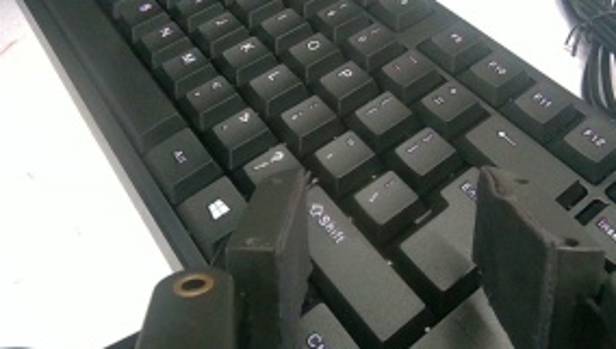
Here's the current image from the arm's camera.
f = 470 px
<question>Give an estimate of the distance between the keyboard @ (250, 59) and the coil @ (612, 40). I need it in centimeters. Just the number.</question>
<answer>13.5</answer>
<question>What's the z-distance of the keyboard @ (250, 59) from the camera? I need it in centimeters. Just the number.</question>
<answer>16.6</answer>
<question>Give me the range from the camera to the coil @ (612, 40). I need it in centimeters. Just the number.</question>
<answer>16.7</answer>
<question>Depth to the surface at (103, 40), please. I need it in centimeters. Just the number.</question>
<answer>18.5</answer>
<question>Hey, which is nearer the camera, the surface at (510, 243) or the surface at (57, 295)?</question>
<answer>surface at (510, 243)</answer>
